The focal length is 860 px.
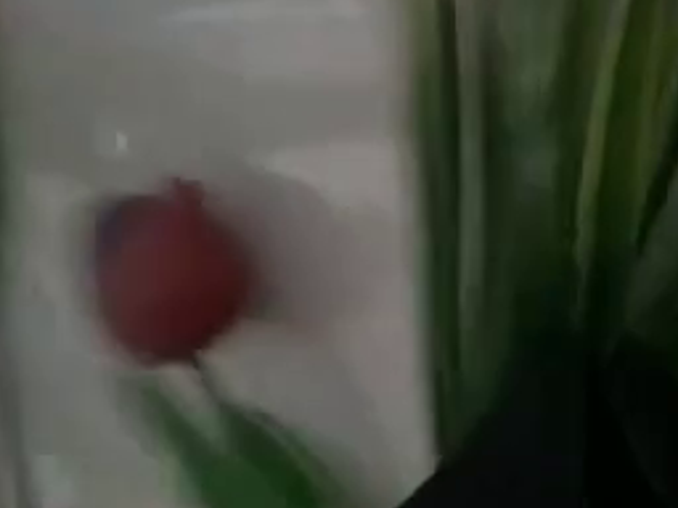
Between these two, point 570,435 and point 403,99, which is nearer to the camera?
point 570,435

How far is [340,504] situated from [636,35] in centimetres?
13.3

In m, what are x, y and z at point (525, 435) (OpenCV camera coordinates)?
(0.016, 0.016, 0.074)

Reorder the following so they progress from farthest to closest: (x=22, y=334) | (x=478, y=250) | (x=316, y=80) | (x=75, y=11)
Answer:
(x=22, y=334)
(x=75, y=11)
(x=316, y=80)
(x=478, y=250)

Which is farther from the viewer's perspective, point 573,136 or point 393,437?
point 393,437

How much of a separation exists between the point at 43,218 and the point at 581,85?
285mm

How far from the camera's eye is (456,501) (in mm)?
64

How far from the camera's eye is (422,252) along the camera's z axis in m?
0.161

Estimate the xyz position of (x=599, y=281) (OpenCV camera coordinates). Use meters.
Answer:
(0.035, 0.004, 0.111)

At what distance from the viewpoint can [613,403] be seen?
0.080 meters

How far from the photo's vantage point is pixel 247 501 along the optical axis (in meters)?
0.239

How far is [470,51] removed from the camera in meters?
0.139

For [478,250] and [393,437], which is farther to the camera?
[393,437]

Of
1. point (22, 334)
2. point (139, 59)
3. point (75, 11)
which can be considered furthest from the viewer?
point (22, 334)

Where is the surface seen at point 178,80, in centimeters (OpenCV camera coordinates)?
(-4.2, -4.7, 24.4)

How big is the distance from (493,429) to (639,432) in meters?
0.013

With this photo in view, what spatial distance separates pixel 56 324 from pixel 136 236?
0.154m

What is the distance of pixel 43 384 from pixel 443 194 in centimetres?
28.8

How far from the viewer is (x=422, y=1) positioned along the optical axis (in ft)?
0.499

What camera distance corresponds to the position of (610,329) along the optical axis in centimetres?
10.2

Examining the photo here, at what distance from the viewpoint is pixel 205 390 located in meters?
0.255

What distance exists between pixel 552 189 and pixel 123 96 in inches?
7.49

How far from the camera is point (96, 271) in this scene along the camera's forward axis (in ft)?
0.773
